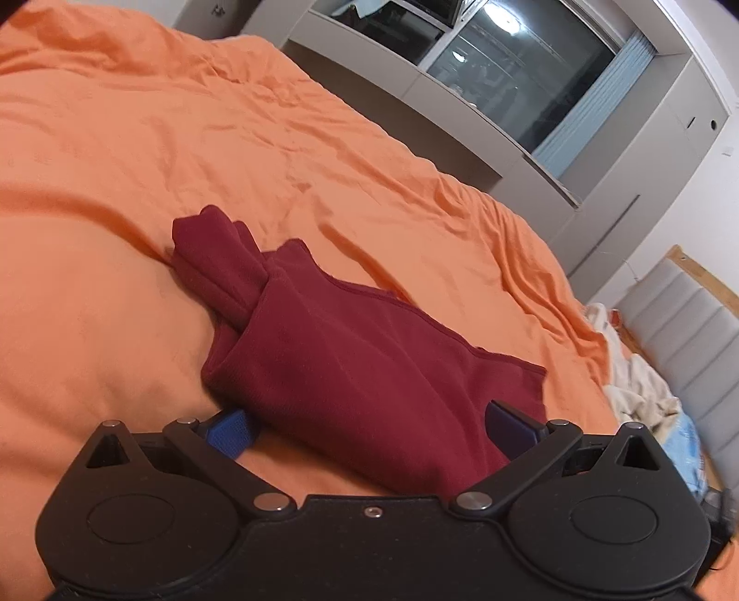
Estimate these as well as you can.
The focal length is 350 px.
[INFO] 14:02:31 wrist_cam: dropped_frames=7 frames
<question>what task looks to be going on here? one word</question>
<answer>Folding</answer>
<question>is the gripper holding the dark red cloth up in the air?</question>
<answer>No, the cloth is lying on the bed.</answer>
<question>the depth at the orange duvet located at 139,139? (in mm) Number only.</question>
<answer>306</answer>
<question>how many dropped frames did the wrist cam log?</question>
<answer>7 frames</answer>
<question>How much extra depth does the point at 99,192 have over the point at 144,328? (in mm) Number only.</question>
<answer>30</answer>
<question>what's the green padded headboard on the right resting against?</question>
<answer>The headboard is grey, not green; there's a white wall behind it.</answer>
